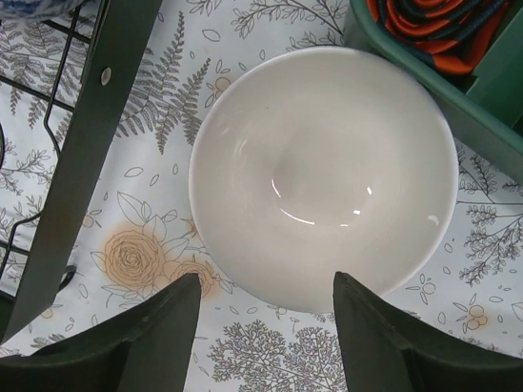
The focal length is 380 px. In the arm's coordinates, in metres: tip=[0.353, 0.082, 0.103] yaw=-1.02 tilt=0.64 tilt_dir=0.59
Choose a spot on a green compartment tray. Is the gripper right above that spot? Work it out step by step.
Green compartment tray: at (511, 110)
Going straight down, the gripper lands at: (269, 248)
Gap right in the picture ≈ 0.134 m
Gap up in the picture ≈ 0.071 m
Picture right, in the arm's axes = (cos(yaw), sin(yaw)) = (cos(-1.02), sin(-1.02)) = (0.523, -0.852)
Picture up, in the arm's axes = (-sin(yaw), cos(yaw)) = (0.852, 0.523)
Move = gap right × picture right + gap up × picture up = 0.134 × (0.523, -0.852) + 0.071 × (0.852, 0.523) = (0.131, -0.077) m
Target = tip + move = (0.353, 0.082) + (0.131, -0.077) = (0.484, 0.005) m
Distance to move = √(0.131² + (-0.077)²) = 0.152 m
Lined up (within 0.02 m)? 0.152 ≥ 0.02, so no
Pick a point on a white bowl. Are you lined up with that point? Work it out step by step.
White bowl: at (324, 159)
Going straight down, the gripper lands at: (269, 248)
Gap right in the picture ≈ 0.031 m
Gap up in the picture ≈ 0.043 m
Picture right, in the arm's axes = (cos(yaw), sin(yaw)) = (cos(-1.02), sin(-1.02)) = (0.523, -0.852)
Picture up, in the arm's axes = (-sin(yaw), cos(yaw)) = (0.852, 0.523)
Move = gap right × picture right + gap up × picture up = 0.031 × (0.523, -0.852) + 0.043 × (0.852, 0.523) = (0.053, -0.004) m
Target = tip + move = (0.353, 0.082) + (0.053, -0.004) = (0.406, 0.078) m
Distance to move = √(0.053² + (-0.004)²) = 0.053 m
Lined up (within 0.02 m)? 0.053 ≥ 0.02, so no
